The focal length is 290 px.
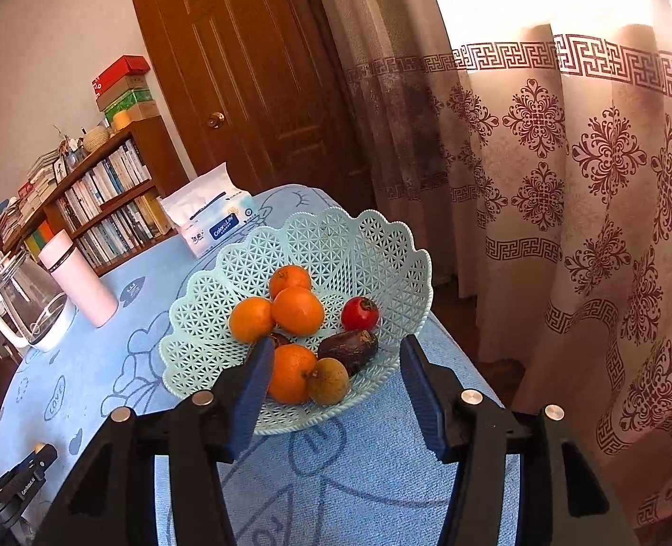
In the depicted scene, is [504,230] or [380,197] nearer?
[504,230]

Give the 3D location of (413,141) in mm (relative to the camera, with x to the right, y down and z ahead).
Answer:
(231, -388, 781)

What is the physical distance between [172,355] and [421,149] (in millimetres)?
841

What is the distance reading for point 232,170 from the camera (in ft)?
4.018

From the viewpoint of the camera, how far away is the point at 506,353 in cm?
73.3

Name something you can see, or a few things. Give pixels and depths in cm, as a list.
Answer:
- basket (224, 337): 24.4 cm

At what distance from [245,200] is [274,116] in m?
0.886

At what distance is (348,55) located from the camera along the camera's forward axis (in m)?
0.741

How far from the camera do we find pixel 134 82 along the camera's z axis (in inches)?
32.30

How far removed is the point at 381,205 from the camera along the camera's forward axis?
107.8cm

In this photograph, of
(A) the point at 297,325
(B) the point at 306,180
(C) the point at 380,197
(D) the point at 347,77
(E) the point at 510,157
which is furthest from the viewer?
(B) the point at 306,180

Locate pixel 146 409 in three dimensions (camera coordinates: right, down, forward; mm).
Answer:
(-181, 132, 213)

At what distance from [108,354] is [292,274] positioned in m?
0.293

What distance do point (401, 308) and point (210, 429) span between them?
6.39 inches

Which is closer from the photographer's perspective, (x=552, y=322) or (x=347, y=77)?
(x=552, y=322)

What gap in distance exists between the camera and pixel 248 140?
45.44 inches

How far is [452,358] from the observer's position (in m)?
0.186

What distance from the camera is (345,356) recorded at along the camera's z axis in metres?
0.177
